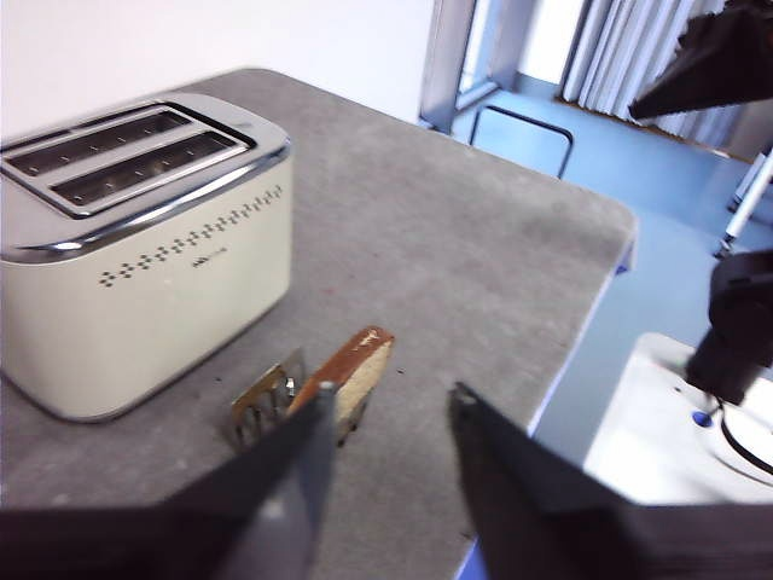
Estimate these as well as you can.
Which way, right or left, is the wrong direction to pan the camera to centre the toaster? -> right
Would you need to subtract from the toaster's x-coordinate to reach the centre's x? -> no
